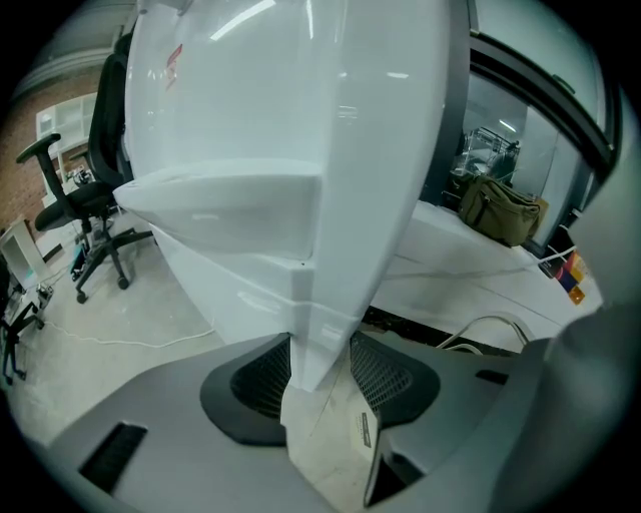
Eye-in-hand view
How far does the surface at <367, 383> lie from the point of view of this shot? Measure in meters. 0.079 meters
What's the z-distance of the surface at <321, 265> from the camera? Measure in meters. 0.069 meters
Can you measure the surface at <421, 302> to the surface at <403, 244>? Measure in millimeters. 188 millimeters
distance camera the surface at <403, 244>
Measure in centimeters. 32.1 centimeters
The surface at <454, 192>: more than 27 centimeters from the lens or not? yes
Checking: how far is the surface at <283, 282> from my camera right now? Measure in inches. 3.2 inches
